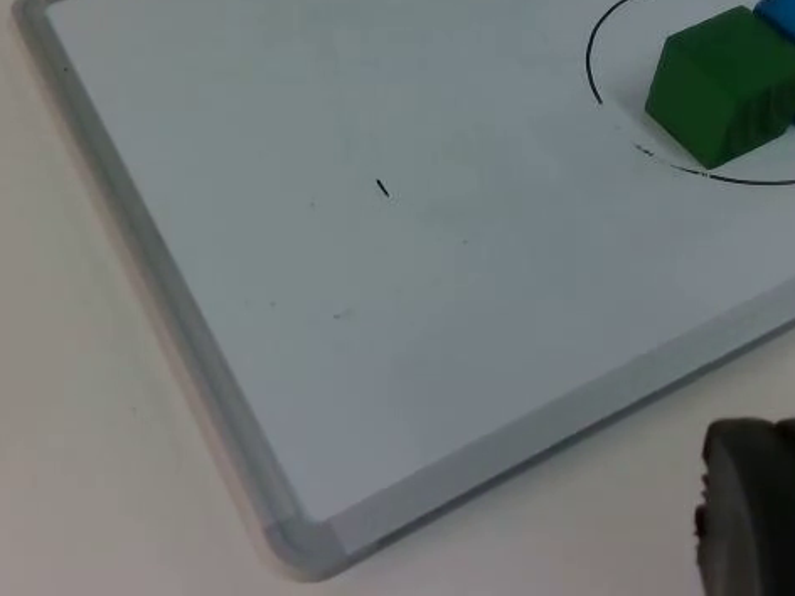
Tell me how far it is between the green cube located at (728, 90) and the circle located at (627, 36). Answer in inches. about 4.3 inches
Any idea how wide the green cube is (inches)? about 2.9 inches
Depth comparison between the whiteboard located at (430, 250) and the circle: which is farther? the circle
